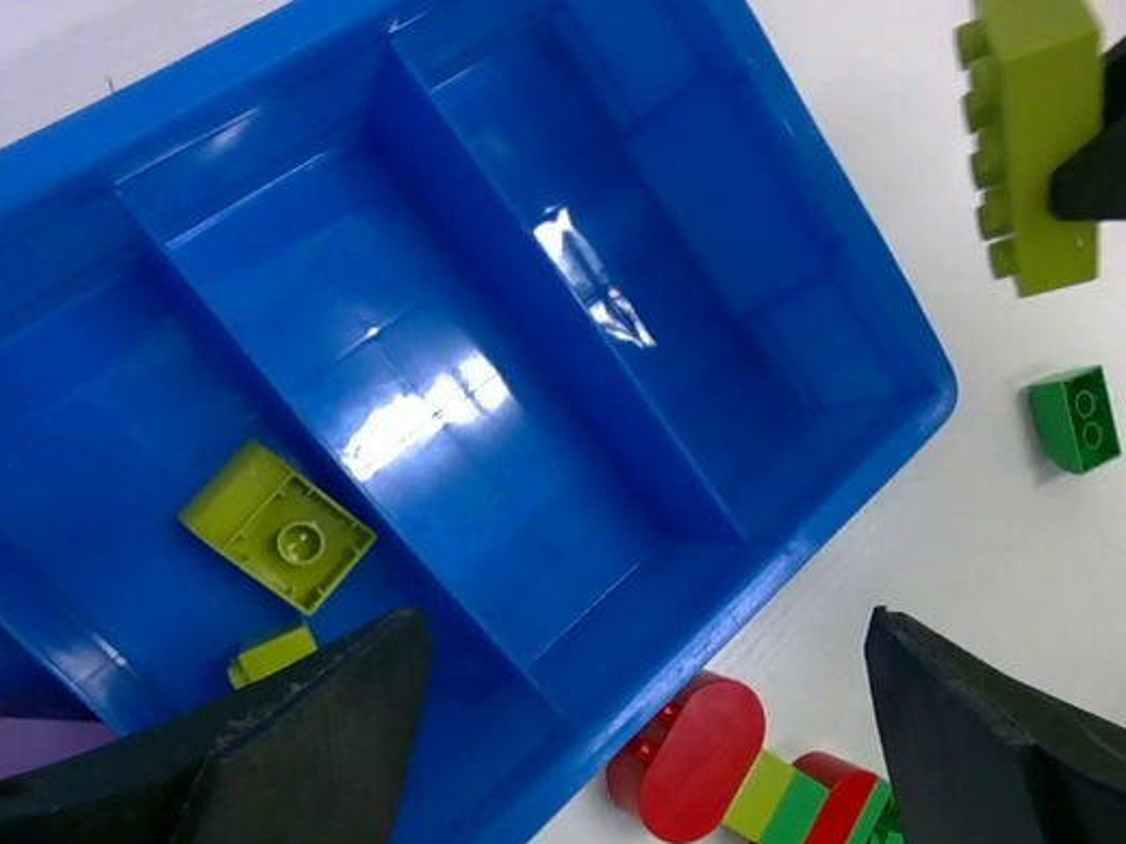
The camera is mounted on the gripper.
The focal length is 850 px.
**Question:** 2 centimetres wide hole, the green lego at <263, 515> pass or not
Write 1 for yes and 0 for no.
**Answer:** 0

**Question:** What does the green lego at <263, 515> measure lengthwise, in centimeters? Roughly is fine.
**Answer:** About 5 centimetres.

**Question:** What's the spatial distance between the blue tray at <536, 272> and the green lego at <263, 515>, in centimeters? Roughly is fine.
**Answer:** Approximately 11 centimetres.

